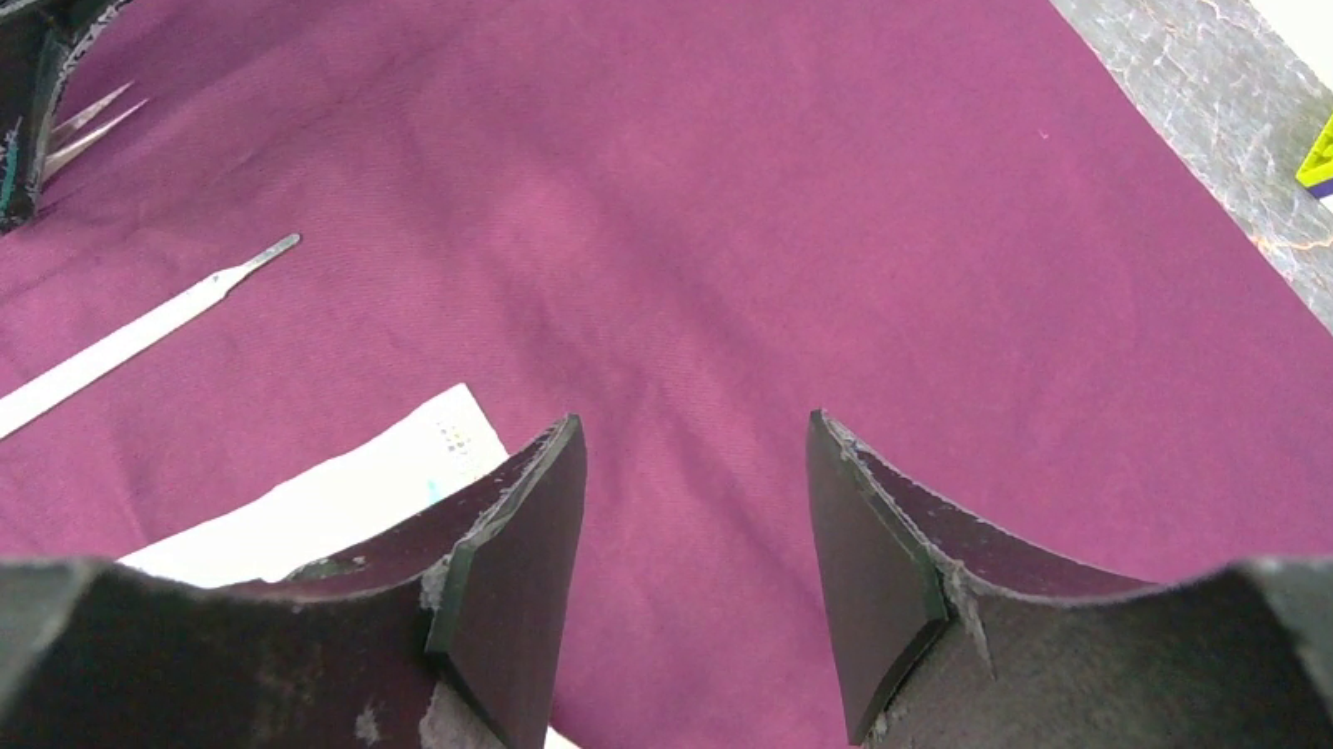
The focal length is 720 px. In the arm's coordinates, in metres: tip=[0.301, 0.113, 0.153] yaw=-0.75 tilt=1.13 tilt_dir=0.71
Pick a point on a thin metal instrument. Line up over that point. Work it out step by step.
Thin metal instrument: pixel (138, 333)
Spot straight below the gripper: (613, 475)
Gap right in the image ≈ -0.172 m
Gap up in the image ≈ 0.048 m
Image right, in the arm's axes = (cos(yaw), sin(yaw)) = (cos(-0.75), sin(-0.75)) = (0.732, -0.682)
Image up, in the arm's axes = (-sin(yaw), cos(yaw)) = (0.682, 0.732)
Move = gap right · image right + gap up · image up = -0.172 · (0.732, -0.682) + 0.048 · (0.682, 0.732) = (-0.093, 0.152) m
Goal = tip + move = (0.301, 0.113) + (-0.093, 0.152) = (0.208, 0.265) m
Distance to move = √((-0.093)² + 0.152²) = 0.178 m
Lined up already (within 0.02 m)? 0.178 ≥ 0.02, so no
